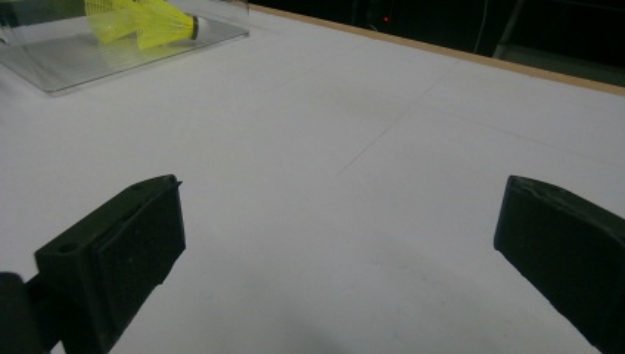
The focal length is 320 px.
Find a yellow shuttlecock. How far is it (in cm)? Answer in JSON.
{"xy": [114, 15], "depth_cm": 29.4}
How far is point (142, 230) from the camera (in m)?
0.070
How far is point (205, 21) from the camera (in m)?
0.374
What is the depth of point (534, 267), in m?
0.077
